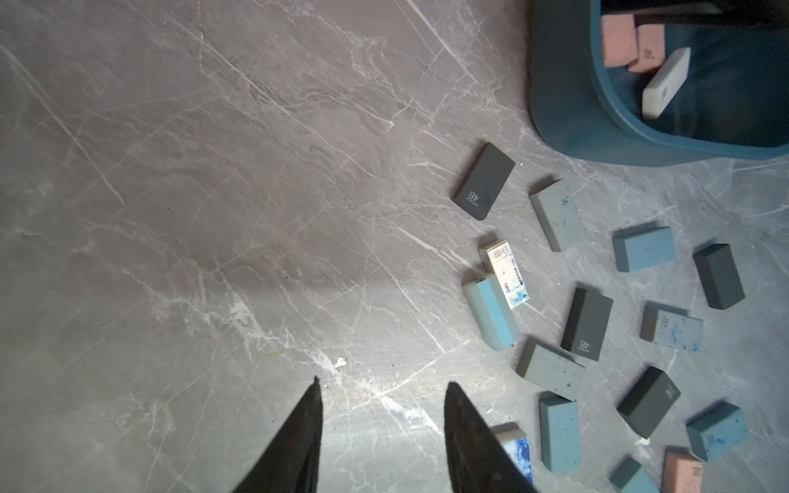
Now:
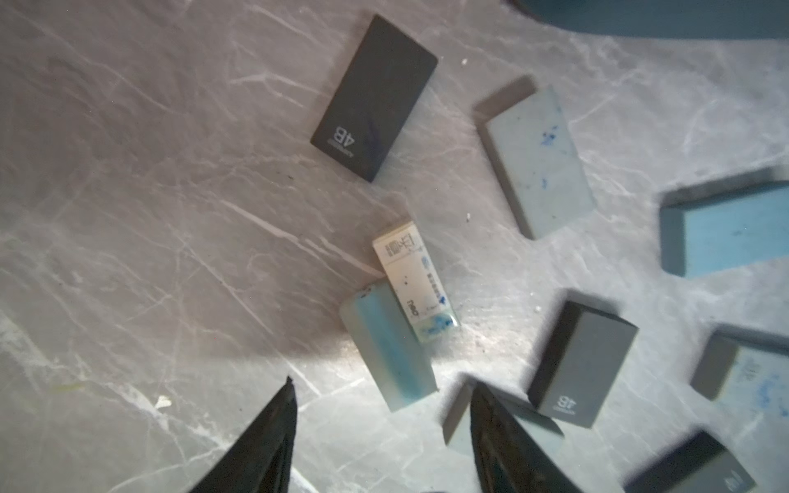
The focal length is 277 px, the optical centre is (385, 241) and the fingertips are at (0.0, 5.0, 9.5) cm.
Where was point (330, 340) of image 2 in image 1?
[452, 314]
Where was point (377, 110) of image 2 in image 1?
[488, 185]
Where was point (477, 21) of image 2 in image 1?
[526, 147]
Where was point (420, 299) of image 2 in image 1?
[510, 282]
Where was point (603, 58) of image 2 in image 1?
[580, 168]
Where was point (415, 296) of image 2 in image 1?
[508, 280]
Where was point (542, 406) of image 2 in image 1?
[572, 348]
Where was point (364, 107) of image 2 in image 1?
[482, 183]
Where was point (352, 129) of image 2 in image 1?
[478, 192]
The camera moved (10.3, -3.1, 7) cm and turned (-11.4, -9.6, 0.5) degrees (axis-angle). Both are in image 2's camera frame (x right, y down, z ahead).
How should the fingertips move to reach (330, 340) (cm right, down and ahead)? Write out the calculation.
In image 1: (452, 314)
Lens distortion: small
Corrected for the turn = (452, 314) rotated by (11.4, 9.6, -0.5) degrees = (501, 259)
Parallax in x = 501 - 330 = 171 px
Pixels from centre = 501 - 385 = 116 px
Depth = (focal length × move right - pixels from centre × move ahead) / parallax = (277 × 10.3 - 116 × 7) / 171 = (2853.1 - 812) / 171 = 2041.1 / 171 = 11.9 cm
Right of the camera ≈ -2.4 cm
Down from the camera ≈ 4.0 cm
Offset = (right, down, depth) - fingertips = (-2.4, 4.0, 11.9) - (0.0, 5.0, 9.5) = (-2.4, -1.0, 2.4) cm
If I closed now, would that point be between the fingertips? no
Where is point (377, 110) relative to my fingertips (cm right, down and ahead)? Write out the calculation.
In image 1: (488, 185)
Lens distortion: small
Corrected for the turn = (488, 185) rotated by (11.4, 9.6, -0.5) degrees = (554, 115)
Parallax in x = 554 - 377 = 177 px
Pixels from centre = 554 - 385 = 169 px
Depth = (focal length × move right - pixels from centre × move ahead) / parallax = (277 × 10.3 - 169 × 7) / 177 = (2853.1 - 1183) / 177 = 1670.1 / 177 = 9.4 cm
Right of the camera ≈ -0.3 cm
Down from the camera ≈ -4.2 cm
Offset = (right, down, depth) - fingertips = (-0.3, -4.2, 9.4) - (0.0, 5.0, 9.5) = (-0.3, -9.2, -0.1) cm
If I closed now, would that point be between the fingertips? no
